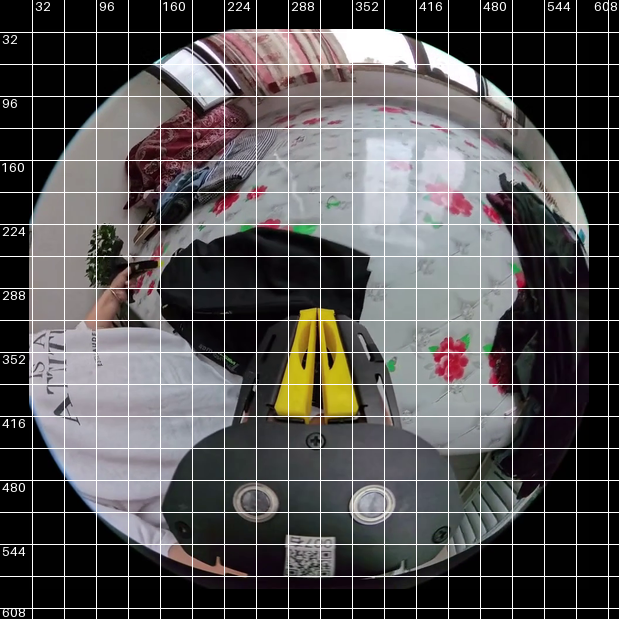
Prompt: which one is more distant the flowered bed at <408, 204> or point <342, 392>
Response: flowered bed at <408, 204>

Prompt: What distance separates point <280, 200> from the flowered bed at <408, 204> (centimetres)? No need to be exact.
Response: 33

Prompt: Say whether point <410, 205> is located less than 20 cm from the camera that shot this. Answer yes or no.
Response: No

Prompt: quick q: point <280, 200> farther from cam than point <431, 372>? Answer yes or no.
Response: Yes

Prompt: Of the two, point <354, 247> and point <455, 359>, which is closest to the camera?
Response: point <455, 359>

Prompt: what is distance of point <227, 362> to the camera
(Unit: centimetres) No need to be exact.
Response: 31

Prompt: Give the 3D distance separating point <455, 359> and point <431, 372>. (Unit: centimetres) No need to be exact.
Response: 5

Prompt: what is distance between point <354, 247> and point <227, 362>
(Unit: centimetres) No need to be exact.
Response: 34

